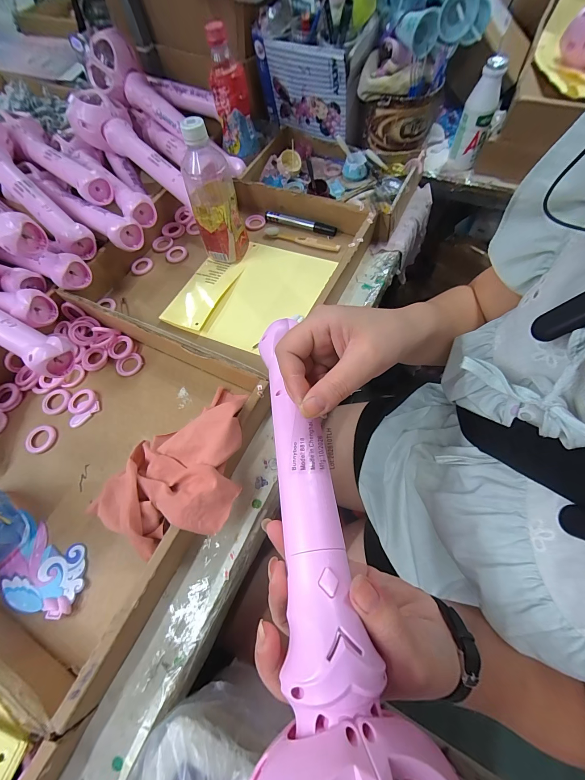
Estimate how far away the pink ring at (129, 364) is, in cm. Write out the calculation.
Edge pixels: (116, 371), (143, 358)
Actual size across the line of sight: about 4.3 cm
Size in the image = sqrt((143 - 116)^2 + (371 - 358)^2) = 30 px
Focal length: about 300 px
Distance = focal length * actual size / size in the image = 300 * 4.3 / 30 = 43.0 cm
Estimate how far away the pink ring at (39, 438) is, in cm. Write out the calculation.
Edge pixels: (25, 439), (57, 439)
Actual size across the line of sight: about 4.1 cm
Size in the image = 57 - 25 = 32 px
Distance = focal length * actual size / size in the image = 300 * 4.1 / 32 = 38.4 cm
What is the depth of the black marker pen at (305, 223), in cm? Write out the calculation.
Edge pixels: (264, 215), (337, 232)
Actual size across the line of sight: about 13.3 cm
Size in the image = sqrt((337 - 264)^2 + (232 - 215)^2) = 75 px
Distance = focal length * actual size / size in the image = 300 * 13.3 / 75 = 53.2 cm
